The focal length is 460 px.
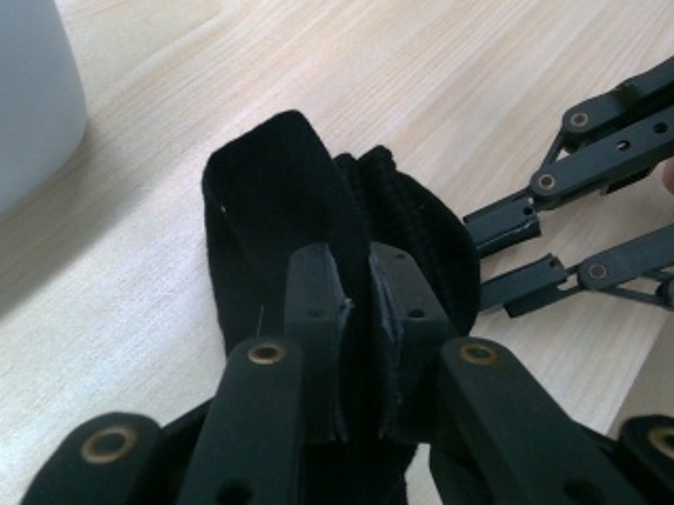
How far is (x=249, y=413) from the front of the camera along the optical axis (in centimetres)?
5.8

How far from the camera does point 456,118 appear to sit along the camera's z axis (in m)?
0.21

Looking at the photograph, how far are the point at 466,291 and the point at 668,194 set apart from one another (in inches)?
6.27

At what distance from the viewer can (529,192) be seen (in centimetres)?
16.4

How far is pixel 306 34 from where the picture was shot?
0.20 m

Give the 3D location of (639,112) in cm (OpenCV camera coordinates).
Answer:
(9.8, -4.6, 15.5)

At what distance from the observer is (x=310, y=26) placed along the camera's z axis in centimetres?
20.7

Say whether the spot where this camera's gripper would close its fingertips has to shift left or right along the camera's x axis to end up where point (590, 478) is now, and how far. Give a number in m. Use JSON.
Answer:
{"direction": "right", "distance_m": 0.026}

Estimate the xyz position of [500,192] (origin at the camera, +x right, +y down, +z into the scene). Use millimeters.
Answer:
(71, -26, 207)

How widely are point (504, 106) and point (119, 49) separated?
0.17 metres

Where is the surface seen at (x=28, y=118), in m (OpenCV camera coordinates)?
(-0.085, -0.037, 0.119)

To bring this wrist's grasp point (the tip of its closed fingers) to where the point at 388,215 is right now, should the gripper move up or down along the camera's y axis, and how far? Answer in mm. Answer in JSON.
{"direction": "up", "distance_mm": 19}

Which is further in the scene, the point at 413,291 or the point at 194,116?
the point at 194,116

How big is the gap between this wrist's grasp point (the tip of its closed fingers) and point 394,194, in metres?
0.04

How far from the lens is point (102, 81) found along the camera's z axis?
17.1 cm

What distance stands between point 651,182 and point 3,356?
0.933ft

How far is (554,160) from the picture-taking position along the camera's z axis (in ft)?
0.54

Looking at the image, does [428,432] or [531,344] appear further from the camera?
[531,344]

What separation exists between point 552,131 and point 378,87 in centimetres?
8.9

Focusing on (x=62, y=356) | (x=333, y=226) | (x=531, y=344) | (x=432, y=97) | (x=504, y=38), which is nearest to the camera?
(x=333, y=226)

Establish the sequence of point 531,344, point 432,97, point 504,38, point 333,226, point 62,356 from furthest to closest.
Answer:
point 504,38, point 432,97, point 531,344, point 62,356, point 333,226

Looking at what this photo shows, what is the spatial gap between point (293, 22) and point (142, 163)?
9.7cm

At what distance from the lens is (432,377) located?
78 mm

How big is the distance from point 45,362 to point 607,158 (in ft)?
0.62

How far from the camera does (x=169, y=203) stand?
0.16m

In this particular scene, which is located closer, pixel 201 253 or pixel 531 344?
pixel 201 253

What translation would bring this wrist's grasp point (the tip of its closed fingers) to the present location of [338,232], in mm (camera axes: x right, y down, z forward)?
(-1, -12, -8)
